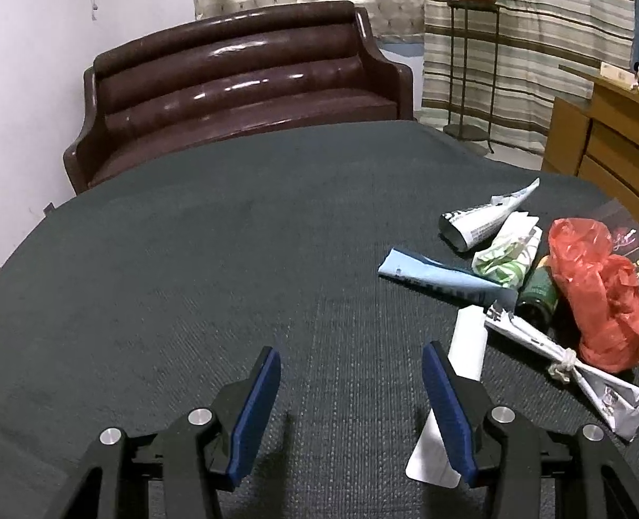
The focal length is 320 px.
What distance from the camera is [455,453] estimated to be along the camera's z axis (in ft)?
0.22

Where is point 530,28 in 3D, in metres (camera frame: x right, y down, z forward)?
(1.178, -1.393, 1.224)

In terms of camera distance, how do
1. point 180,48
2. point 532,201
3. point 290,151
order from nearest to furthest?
1. point 532,201
2. point 290,151
3. point 180,48

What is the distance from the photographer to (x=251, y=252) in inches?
9.46

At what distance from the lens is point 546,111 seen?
1.46 m

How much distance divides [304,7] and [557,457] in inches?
89.17

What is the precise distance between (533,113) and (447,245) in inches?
79.11

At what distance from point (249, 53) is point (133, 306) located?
1975mm

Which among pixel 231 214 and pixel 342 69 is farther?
pixel 342 69

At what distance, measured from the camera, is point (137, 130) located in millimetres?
1627

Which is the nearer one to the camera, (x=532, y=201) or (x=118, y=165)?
(x=532, y=201)

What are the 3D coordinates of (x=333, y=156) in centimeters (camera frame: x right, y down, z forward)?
(1.5, -12.4, 37.7)

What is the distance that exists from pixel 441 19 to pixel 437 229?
2.11 m

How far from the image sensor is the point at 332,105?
1.58 m

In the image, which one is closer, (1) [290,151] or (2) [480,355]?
(2) [480,355]

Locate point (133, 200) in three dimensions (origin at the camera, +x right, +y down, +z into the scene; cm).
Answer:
(-24.0, -7.7, 36.3)

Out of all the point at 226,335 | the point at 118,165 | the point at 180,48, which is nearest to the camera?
the point at 226,335

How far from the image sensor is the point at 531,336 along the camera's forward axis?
0.13 m

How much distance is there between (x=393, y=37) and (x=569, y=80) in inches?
46.39

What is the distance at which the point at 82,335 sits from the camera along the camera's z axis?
0.629ft

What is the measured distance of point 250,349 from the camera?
172 mm

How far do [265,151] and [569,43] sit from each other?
6.373ft

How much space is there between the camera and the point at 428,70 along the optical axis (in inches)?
71.65
